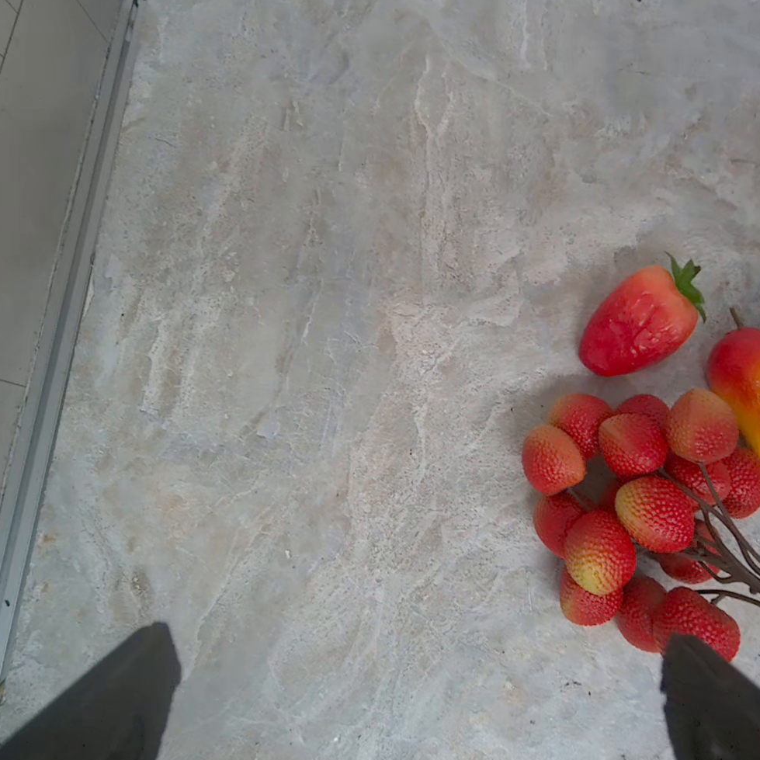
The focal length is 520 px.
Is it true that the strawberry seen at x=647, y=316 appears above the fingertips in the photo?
Yes.
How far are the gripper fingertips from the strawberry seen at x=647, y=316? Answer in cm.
27.7 cm.
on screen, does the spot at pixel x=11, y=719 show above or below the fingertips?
Below.
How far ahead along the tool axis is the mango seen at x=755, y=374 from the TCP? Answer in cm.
21.0 cm.
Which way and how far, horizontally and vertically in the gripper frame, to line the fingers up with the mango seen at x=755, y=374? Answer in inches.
Right by 7.8 in, then down by 3.1 in.
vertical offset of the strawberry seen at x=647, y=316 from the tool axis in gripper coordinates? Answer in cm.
Down by 5.3 cm.
